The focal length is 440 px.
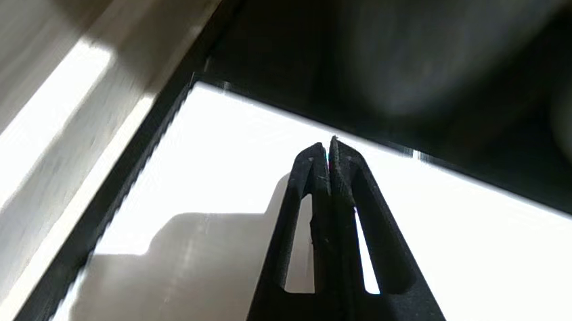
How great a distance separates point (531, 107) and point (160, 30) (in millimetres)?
170

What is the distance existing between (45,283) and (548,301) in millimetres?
158

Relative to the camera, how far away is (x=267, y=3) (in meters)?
0.193

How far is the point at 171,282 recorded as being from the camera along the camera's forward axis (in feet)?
0.435

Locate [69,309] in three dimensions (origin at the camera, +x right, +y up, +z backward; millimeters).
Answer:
(-63, -44, -128)

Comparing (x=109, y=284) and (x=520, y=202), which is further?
(x=520, y=202)

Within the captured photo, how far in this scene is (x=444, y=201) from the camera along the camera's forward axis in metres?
0.152

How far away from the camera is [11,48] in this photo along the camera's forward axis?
0.157m

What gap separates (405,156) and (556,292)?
6.6 cm

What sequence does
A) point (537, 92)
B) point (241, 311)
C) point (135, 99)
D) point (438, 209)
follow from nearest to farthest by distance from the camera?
point (241, 311) → point (438, 209) → point (537, 92) → point (135, 99)

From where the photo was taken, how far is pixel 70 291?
130mm

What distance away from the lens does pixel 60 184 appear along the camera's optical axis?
0.609ft

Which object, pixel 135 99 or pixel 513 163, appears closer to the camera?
pixel 513 163

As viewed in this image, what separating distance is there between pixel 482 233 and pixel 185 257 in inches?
3.86

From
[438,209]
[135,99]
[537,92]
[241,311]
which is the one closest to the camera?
[241,311]

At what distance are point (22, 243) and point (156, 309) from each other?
0.082m

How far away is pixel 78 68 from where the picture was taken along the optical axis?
188 mm

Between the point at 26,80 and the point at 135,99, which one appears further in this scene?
the point at 135,99

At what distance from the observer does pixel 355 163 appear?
123 millimetres

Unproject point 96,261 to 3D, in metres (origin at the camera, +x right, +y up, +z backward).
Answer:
(-0.058, -0.031, -0.135)

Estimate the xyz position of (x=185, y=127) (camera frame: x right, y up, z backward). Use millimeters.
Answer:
(-36, 11, -159)

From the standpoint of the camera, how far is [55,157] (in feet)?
0.591

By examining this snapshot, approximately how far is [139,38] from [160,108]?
61 mm
